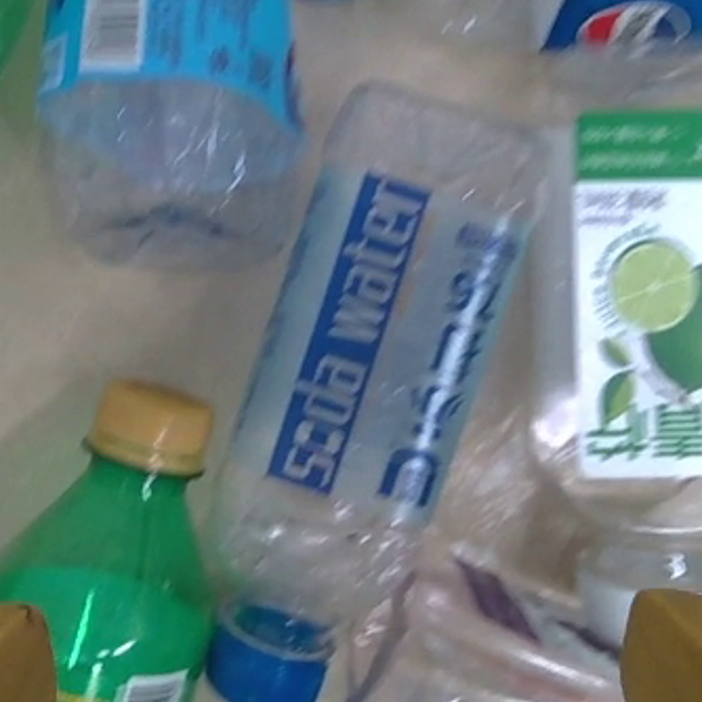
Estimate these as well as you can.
Prompt: In this gripper-camera view, which is closer to the fingertips: the yellow cap at (152, 429) or the label?
Response: yellow cap

Prompt: In this photo, with respect to the blue cap at (270, 656), does the yellow cap at (152, 429) appear left or right?
Response: left

Prompt: Does the yellow cap at (152, 429) need to move down or up in the image so that it reaches the blue cap at (270, 656)?
Response: down

